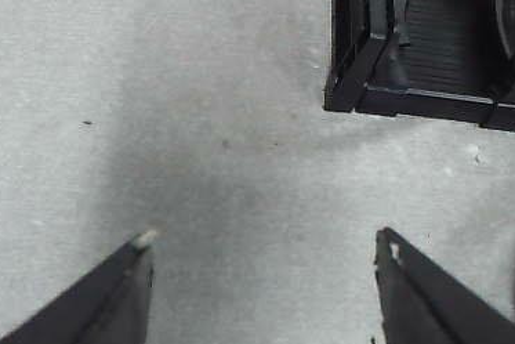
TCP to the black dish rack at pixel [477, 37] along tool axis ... 276 mm
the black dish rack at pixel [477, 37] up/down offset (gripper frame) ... down by 30 mm
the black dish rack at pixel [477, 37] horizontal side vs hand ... right
